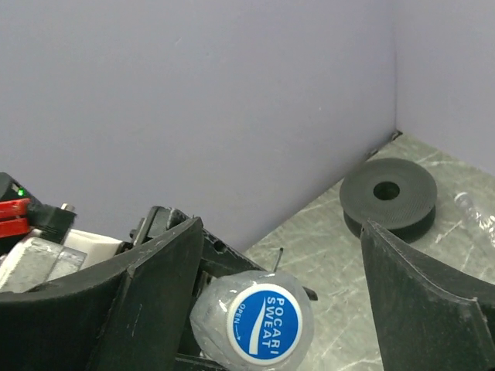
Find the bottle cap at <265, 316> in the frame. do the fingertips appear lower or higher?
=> Higher.
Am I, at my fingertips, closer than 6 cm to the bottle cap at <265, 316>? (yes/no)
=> Yes.
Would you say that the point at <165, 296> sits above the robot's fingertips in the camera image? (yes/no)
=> No.
